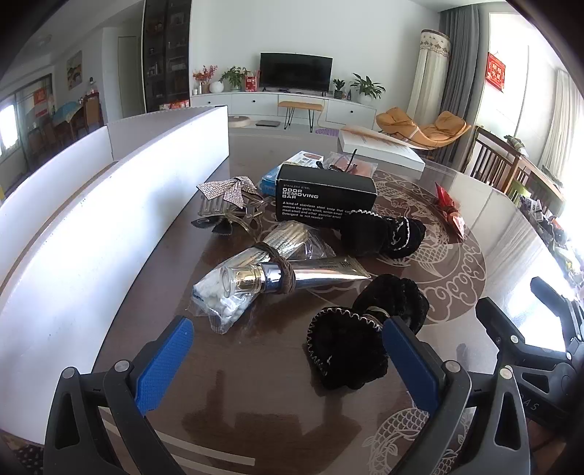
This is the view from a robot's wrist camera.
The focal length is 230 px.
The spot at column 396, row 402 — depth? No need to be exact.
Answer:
~13cm
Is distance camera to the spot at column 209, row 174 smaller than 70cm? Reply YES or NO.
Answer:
YES
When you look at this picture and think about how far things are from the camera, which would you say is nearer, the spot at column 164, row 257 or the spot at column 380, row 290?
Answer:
the spot at column 380, row 290
